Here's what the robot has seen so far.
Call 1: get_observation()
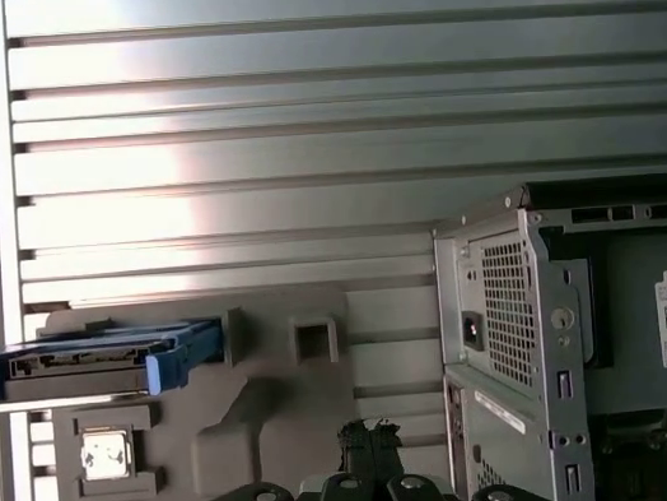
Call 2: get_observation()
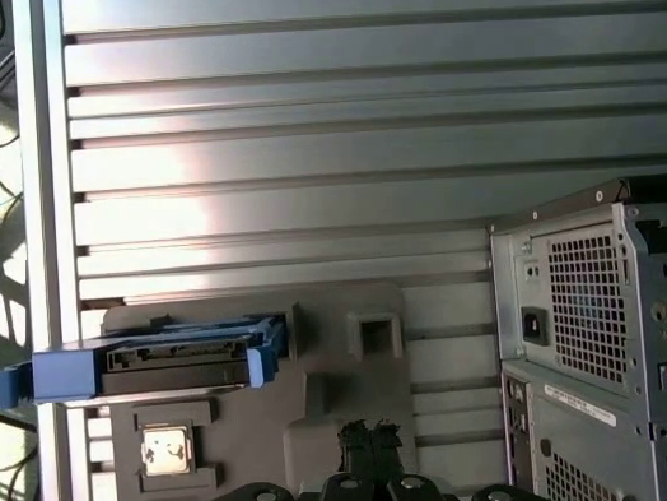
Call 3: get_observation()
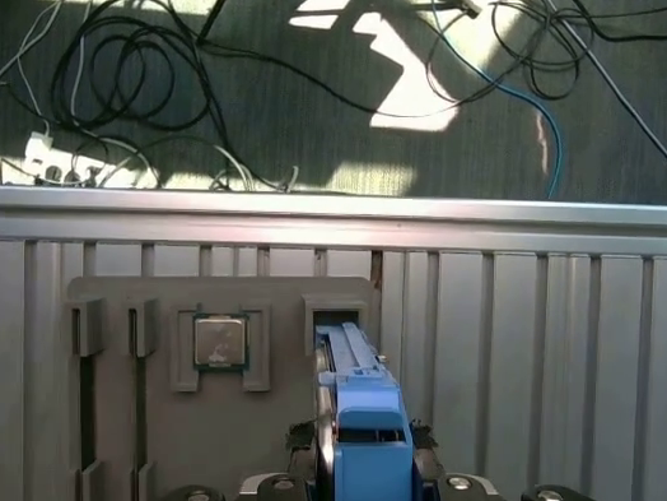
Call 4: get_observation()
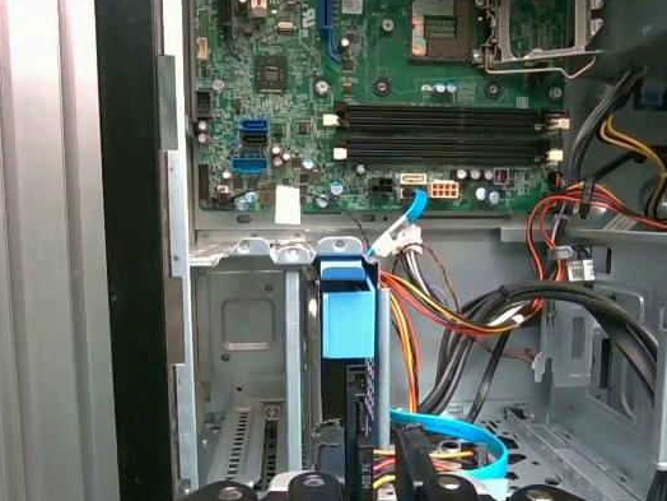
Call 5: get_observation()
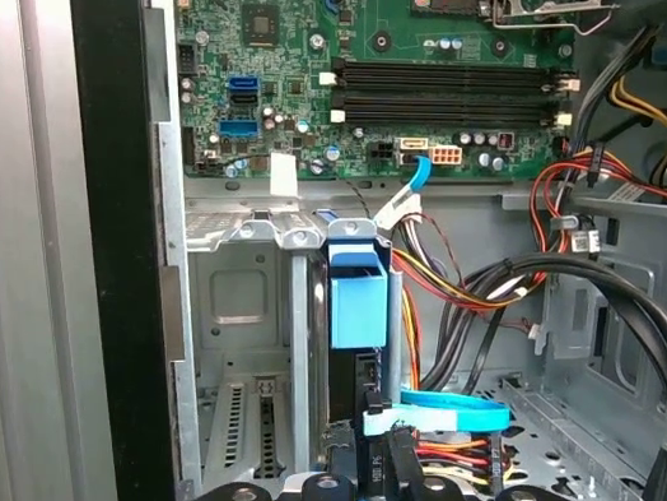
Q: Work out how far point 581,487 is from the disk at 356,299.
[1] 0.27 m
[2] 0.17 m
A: 2
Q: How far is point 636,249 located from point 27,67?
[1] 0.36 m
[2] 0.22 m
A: 1
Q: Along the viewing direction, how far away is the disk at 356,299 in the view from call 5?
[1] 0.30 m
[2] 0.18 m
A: 2
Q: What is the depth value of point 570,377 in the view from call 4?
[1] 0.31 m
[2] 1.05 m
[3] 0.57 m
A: 1
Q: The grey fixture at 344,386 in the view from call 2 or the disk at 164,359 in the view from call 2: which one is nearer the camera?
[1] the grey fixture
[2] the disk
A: 2
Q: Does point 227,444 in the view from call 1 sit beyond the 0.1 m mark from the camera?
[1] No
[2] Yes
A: 2
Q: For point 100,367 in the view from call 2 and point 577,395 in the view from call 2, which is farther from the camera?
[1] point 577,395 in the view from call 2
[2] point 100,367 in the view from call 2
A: 1
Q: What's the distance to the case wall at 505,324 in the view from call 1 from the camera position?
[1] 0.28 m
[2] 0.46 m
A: 1
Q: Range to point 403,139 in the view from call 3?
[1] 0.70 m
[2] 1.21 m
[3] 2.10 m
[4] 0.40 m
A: 2
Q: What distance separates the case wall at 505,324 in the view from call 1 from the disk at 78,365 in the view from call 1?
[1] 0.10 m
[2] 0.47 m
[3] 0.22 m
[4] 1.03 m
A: 3
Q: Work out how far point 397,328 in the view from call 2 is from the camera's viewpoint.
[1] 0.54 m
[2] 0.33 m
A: 2
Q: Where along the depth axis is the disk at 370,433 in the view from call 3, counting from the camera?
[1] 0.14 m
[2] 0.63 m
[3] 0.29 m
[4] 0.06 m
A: 1
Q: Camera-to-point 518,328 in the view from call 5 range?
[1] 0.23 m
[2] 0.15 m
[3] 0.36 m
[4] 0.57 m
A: 3
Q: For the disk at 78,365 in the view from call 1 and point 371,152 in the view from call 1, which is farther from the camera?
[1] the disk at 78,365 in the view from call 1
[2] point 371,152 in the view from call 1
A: 2
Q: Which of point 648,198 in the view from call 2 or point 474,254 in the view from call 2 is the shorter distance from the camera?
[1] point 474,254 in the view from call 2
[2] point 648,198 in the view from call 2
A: 2
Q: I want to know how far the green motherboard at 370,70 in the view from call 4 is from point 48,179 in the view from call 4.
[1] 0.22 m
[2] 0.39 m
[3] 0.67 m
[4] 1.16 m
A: 1
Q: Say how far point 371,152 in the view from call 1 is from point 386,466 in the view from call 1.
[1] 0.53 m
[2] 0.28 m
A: 2
